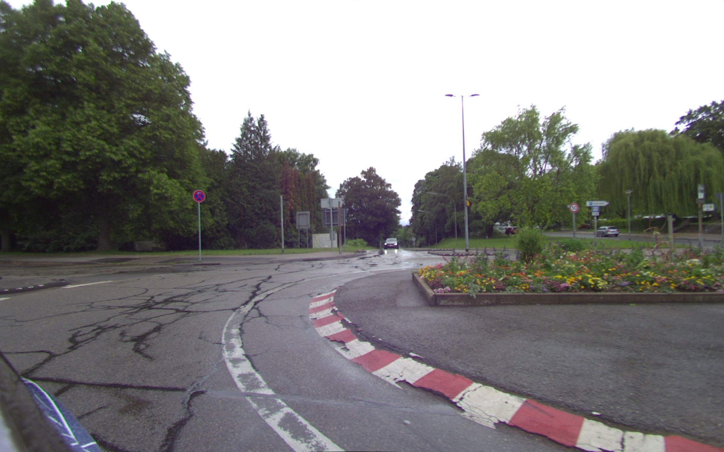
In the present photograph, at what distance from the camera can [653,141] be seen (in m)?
51.0

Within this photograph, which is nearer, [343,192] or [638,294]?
[638,294]

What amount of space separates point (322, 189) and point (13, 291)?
43.8 m

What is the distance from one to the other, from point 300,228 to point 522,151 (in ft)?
91.4

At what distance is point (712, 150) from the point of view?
1972 inches

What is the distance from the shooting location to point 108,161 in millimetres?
21452

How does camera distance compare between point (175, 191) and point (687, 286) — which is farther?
point (175, 191)

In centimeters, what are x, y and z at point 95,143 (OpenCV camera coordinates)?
(-1444, -436, 2083)

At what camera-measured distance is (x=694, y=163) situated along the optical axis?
162 feet

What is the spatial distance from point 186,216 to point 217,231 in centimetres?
843

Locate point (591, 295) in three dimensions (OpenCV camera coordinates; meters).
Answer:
(3.81, 1.12, 6.10)

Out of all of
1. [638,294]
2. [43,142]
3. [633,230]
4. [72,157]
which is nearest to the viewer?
[638,294]

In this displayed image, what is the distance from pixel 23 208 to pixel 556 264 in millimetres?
30437

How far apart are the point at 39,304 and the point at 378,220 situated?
7000 centimetres

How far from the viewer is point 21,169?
76.6ft

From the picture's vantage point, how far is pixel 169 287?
31.7ft

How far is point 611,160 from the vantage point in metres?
54.1

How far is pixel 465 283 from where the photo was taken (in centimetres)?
649

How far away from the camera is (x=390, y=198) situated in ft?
262

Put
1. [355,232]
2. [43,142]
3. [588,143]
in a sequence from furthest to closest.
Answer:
[355,232]
[588,143]
[43,142]

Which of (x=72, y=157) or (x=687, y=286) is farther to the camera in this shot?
(x=72, y=157)

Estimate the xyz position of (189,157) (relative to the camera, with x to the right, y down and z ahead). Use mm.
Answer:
(-10927, -4274, 24695)

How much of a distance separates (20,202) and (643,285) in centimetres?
2993
